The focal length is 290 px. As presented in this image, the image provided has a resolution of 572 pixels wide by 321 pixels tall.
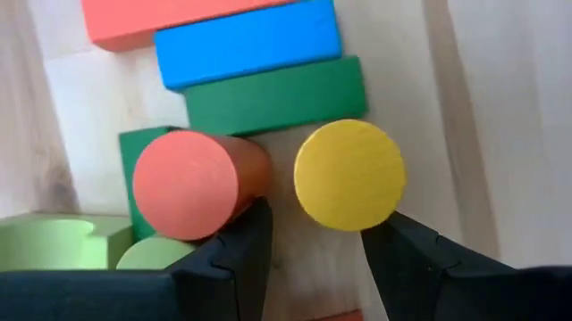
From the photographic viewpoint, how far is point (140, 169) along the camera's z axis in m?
0.077

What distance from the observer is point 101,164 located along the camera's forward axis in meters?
0.139

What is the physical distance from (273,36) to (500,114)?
0.357 feet

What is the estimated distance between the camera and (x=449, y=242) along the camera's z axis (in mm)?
70

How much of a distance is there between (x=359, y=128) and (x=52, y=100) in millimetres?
149

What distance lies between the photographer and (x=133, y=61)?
0.445 ft

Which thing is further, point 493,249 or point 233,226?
point 493,249

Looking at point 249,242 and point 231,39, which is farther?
point 231,39

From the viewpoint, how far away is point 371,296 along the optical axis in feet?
0.458

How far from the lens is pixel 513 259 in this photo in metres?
0.136

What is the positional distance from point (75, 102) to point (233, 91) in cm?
8.1

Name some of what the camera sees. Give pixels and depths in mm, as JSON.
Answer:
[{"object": "blue bar", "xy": [246, 40], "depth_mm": 119}, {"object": "green bar", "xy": [278, 94], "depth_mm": 121}, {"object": "red bar", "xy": [170, 18], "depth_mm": 119}, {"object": "upright yellow cylinder", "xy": [349, 175], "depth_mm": 72}, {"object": "red cylinder", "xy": [190, 184], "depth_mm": 77}]

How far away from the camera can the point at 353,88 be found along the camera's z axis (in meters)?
0.119

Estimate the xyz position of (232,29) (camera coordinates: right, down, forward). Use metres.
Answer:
(-0.023, -0.056, 0.119)

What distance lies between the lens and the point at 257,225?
8.1 centimetres

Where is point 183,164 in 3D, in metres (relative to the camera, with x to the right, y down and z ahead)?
(-0.028, 0.000, 0.076)

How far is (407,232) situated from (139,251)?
73 mm

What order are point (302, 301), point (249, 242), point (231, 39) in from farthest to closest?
point (302, 301)
point (231, 39)
point (249, 242)
